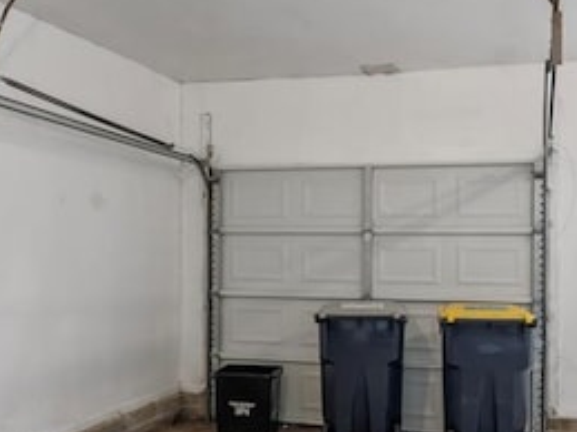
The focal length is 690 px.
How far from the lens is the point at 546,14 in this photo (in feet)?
12.6

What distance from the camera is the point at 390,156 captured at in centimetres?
521

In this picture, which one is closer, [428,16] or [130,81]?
[428,16]

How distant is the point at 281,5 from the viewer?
3.89 m

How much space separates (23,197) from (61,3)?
110 cm

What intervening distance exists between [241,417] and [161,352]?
2.96ft

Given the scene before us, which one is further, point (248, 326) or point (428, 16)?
point (248, 326)

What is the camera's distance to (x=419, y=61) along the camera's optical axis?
489 centimetres

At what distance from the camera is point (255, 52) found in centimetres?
484

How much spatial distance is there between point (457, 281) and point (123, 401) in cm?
256

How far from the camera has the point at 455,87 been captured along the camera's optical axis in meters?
5.07

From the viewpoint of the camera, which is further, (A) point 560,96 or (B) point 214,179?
(B) point 214,179

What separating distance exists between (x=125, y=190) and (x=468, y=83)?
8.58 ft

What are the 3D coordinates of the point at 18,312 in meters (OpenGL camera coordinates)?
(-1.50, -0.56, -4.07)

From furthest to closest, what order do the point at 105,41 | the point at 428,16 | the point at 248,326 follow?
the point at 248,326
the point at 105,41
the point at 428,16

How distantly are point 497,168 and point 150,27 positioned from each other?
8.39ft

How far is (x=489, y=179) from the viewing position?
16.2 ft

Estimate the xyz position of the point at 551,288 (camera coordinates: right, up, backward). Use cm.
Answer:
(190, -52, -475)

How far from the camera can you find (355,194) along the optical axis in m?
5.29

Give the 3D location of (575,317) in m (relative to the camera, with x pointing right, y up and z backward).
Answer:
(2.06, -0.73, -4.68)

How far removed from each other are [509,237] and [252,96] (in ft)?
7.57

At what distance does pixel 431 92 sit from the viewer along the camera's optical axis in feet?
16.8

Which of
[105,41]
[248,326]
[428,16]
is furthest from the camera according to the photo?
[248,326]
